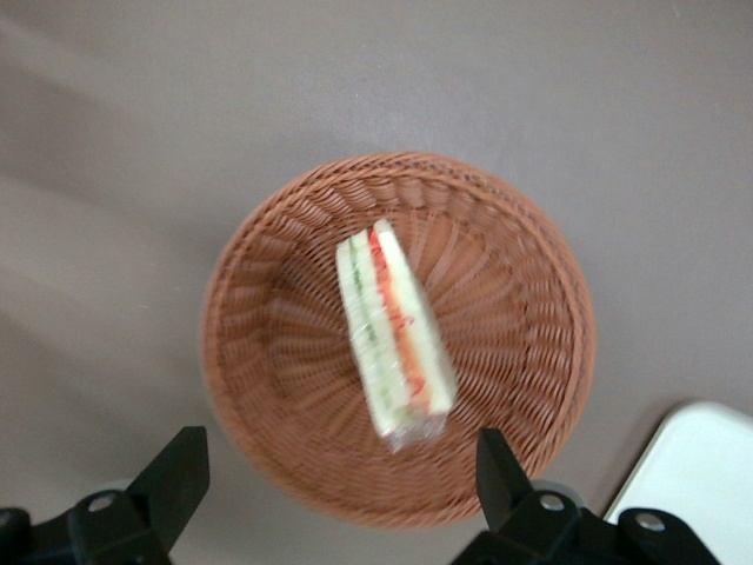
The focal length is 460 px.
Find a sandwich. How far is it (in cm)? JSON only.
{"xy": [393, 341], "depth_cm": 28.8}
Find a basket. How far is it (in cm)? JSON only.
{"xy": [271, 354], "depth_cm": 38.7}
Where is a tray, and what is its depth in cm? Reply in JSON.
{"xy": [693, 470], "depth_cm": 40.2}
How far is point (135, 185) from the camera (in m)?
0.378
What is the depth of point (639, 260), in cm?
37.3
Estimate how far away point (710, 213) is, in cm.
36.3
